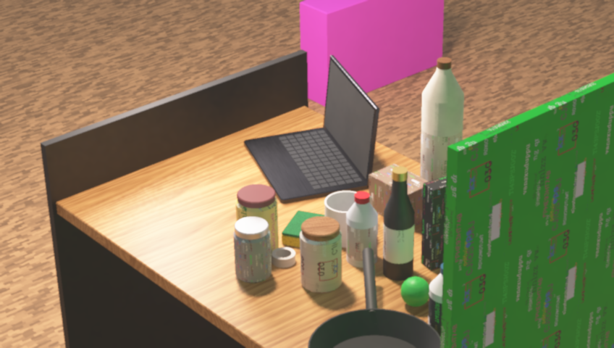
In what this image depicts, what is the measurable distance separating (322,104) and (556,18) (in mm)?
1237

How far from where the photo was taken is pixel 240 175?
10.189 feet

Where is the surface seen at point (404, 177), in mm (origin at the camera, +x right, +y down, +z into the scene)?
(184, 8, 2627)

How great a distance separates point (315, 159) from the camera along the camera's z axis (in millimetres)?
3143

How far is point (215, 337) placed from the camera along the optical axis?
350.1 cm

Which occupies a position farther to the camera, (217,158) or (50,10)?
(50,10)

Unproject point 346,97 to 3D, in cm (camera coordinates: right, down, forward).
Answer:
(8.9, -17.2, 312.0)

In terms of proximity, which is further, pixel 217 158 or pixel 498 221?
pixel 217 158

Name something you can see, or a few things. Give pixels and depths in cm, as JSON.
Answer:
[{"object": "jar", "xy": [321, 254], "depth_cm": 263.5}]

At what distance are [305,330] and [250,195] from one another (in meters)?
0.322

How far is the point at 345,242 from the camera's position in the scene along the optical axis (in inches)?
111.19

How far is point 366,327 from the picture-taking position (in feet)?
8.371

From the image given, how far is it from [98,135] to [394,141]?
1846mm

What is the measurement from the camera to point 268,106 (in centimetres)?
333.3

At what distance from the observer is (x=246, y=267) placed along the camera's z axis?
2.698m

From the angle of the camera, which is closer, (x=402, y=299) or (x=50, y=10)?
(x=402, y=299)

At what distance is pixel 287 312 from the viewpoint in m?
2.628

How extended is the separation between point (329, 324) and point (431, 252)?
1.013 feet
